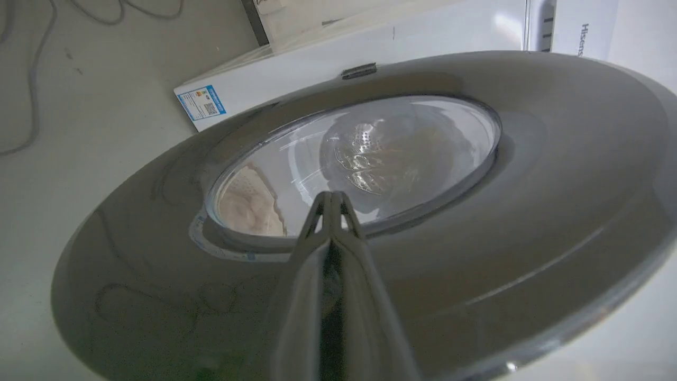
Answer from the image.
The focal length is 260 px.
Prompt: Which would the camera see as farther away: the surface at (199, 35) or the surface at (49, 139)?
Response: The farther one is the surface at (199, 35).

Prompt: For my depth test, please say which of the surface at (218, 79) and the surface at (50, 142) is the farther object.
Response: The surface at (218, 79) lies farther out.

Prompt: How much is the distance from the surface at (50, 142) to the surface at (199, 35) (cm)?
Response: Around 45.4 cm, point to point.

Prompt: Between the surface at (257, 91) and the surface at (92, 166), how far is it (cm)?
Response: My estimate is 33.9 cm.

